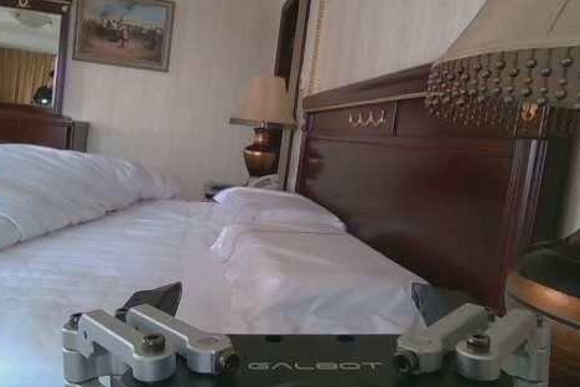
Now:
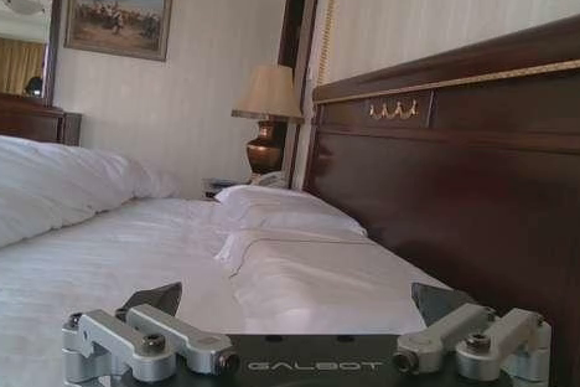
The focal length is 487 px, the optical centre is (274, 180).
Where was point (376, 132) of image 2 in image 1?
[355, 137]
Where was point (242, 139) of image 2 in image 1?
[240, 145]
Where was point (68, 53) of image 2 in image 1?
[76, 66]
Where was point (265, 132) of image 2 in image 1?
[261, 138]
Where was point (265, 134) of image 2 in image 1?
[261, 140]
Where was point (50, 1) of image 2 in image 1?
[58, 17]
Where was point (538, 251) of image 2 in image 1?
[467, 234]
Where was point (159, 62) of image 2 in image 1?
[161, 73]
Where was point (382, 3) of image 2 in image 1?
[361, 21]
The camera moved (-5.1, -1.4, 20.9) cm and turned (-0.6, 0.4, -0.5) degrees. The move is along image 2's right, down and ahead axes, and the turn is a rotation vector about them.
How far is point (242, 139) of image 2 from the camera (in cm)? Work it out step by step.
In image 1: (240, 145)
Lens distortion: small
Without the rotation = (240, 145) rotated by (0.6, -0.4, 0.5) degrees = (237, 140)
Shift in x = 237 - 242 = -5 px, too small to triangulate
Estimated depth ≈ 411.3 cm
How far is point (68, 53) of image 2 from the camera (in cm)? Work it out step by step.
In image 1: (76, 66)
Lens distortion: small
Without the rotation = (76, 66) rotated by (0.6, -0.4, 0.5) degrees = (73, 59)
Shift in y = 59 - 53 = 6 px, too small to triangulate
Estimated depth ≈ 381.2 cm
